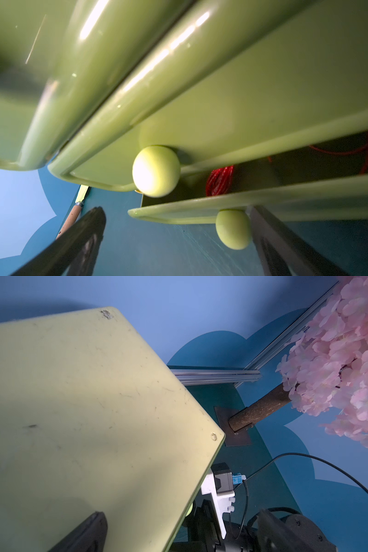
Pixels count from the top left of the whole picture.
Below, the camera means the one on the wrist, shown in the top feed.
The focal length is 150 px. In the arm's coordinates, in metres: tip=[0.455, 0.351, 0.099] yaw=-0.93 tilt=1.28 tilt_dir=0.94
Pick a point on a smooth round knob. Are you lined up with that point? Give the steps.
Smooth round knob: at (233, 229)
Going straight down, the gripper lands at: (236, 236)
Gap right in the image ≈ 0.022 m
Gap up in the image ≈ -0.004 m
Image right, in the arm's axes = (cos(yaw), sin(yaw)) = (cos(-0.93), sin(-0.93)) = (0.598, -0.802)
Image up, in the arm's axes = (-sin(yaw), cos(yaw)) = (0.802, 0.598)
Move = gap right · image right + gap up · image up = 0.022 · (0.598, -0.802) + (-0.004) · (0.802, 0.598) = (0.010, -0.020) m
Target = tip + move = (0.455, 0.351) + (0.010, -0.020) = (0.465, 0.331) m
Length of the move = √(0.010² + (-0.020)²) = 0.022 m
Lined up (within 0.02 m)? 0.022 ≥ 0.02, so no
